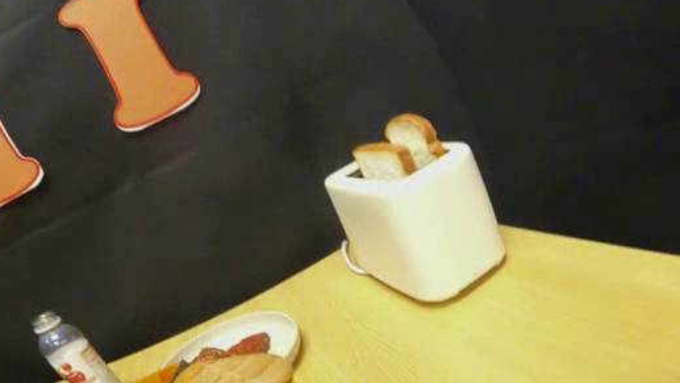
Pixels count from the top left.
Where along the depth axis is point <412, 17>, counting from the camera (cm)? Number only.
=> 78.1
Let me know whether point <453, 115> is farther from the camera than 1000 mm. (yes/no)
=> no
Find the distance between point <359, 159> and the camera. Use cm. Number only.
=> 49.4
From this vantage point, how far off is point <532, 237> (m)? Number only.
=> 0.504
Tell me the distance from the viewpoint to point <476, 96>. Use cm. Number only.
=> 78.2
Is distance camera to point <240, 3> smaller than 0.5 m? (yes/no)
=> no
